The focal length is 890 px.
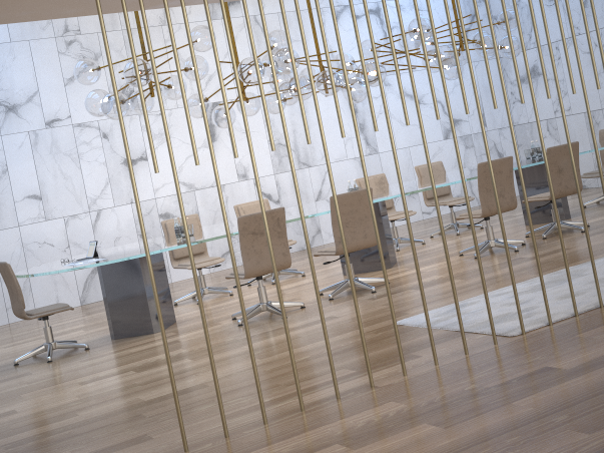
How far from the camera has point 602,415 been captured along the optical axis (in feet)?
13.6

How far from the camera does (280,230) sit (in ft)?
27.2

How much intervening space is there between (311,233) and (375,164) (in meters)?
1.67

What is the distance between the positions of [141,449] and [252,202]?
6502 millimetres

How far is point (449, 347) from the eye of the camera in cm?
593

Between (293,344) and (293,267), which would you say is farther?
(293,267)

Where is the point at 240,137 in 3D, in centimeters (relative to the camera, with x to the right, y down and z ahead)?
(-94, -136, 1352)

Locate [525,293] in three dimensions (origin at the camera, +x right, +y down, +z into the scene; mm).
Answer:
(1737, 513, 7109)

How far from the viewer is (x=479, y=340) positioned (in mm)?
5973

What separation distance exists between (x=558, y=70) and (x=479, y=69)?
142 cm

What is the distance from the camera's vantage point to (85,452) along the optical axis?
16.6ft

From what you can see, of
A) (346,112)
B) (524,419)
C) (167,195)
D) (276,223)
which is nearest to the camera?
(524,419)

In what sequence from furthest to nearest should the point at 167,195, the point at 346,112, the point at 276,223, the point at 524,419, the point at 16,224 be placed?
1. the point at 346,112
2. the point at 167,195
3. the point at 16,224
4. the point at 276,223
5. the point at 524,419

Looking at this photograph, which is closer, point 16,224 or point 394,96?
point 16,224

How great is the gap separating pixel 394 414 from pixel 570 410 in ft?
2.92

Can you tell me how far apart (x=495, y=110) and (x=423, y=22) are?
6416mm

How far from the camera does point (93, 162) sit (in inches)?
487

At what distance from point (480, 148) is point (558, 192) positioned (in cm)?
588

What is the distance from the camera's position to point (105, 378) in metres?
7.00

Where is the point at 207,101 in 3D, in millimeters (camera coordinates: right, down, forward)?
(-1054, -1397, 9846)

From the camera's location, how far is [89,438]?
17.5 feet

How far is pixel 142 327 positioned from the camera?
8.73 meters

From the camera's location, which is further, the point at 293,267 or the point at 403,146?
the point at 403,146
